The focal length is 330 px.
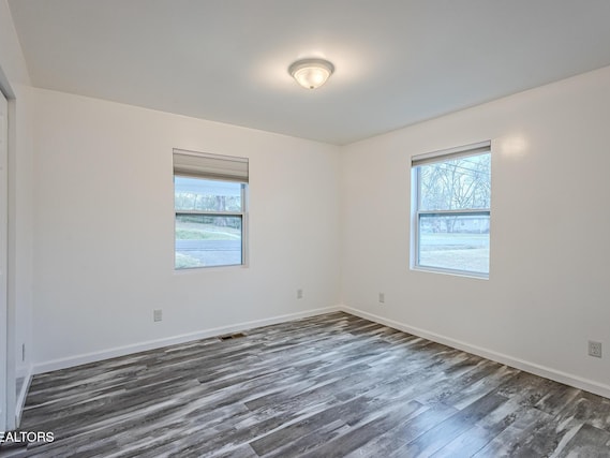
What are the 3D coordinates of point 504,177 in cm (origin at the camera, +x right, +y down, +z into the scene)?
(187, -48, 312)

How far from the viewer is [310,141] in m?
4.66

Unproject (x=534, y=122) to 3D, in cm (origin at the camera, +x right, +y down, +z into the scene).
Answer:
(200, -93, 291)

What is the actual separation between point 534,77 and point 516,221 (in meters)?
1.21

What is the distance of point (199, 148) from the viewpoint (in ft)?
12.1

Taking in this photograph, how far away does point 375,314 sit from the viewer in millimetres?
4448

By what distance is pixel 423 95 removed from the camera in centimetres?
307

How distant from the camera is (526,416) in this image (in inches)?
89.0

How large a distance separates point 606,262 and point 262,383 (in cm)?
283

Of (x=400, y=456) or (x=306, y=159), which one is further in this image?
(x=306, y=159)

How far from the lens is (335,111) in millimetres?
3457

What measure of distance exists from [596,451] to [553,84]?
8.71 feet

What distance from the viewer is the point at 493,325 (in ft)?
10.6

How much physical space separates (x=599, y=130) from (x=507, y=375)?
83.1 inches

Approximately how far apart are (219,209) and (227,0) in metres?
2.48

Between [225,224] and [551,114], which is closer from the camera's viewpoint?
[551,114]

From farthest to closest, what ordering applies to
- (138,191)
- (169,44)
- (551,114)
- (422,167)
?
(422,167) → (138,191) → (551,114) → (169,44)

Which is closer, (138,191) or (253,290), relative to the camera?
(138,191)

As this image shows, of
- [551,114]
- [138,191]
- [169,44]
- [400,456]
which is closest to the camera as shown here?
[400,456]

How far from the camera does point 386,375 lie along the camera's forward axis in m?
2.87

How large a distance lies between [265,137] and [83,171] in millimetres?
2049

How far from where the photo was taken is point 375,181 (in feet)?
14.5

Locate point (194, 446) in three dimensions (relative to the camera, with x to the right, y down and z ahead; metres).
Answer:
(-0.65, 1.28, 1.93)
